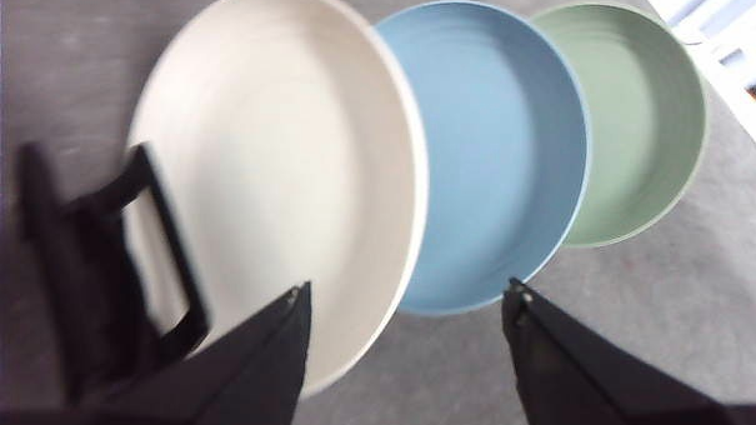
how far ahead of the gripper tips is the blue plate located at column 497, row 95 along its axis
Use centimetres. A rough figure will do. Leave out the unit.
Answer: 26
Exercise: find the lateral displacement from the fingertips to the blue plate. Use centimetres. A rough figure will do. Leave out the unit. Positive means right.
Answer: 6
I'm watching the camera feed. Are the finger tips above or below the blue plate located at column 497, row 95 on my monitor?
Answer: below
